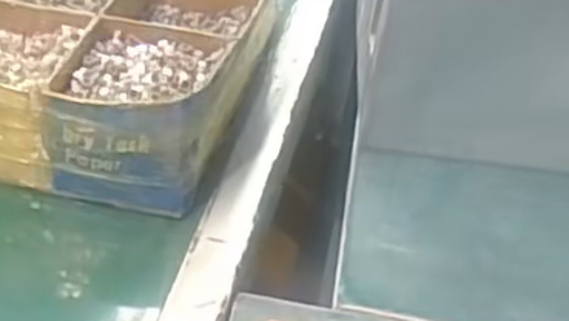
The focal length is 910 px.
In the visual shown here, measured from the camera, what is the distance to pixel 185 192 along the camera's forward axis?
816mm

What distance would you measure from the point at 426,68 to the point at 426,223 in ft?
0.488

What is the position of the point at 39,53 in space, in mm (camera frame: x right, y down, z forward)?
(-241, -106, 878)

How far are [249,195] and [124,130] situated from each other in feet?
0.487

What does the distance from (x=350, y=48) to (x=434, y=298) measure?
38.7cm

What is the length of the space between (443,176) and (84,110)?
0.387m

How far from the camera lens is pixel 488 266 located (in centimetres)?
85.5

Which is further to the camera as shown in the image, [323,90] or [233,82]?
[323,90]

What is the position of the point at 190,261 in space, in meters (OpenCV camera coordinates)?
(-0.081, 0.087, 0.778)

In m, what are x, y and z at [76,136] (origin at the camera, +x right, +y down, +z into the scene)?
(-0.183, -0.021, 0.786)

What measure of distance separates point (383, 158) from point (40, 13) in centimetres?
37.6

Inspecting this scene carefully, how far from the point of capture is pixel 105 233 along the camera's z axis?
81.0 centimetres

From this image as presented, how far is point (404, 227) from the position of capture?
88.6cm

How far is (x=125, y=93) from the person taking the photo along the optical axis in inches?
31.94

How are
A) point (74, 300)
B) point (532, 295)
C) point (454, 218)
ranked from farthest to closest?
point (454, 218) > point (532, 295) > point (74, 300)

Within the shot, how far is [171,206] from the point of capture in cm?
81.2

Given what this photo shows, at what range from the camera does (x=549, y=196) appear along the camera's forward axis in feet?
3.107

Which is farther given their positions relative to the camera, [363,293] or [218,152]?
[218,152]

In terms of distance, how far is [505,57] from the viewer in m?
0.894

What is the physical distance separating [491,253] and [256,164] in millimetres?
235

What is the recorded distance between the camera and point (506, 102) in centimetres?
92.0

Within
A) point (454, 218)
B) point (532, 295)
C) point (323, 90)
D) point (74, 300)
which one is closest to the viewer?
point (74, 300)

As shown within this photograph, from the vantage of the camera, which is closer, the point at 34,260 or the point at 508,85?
the point at 34,260
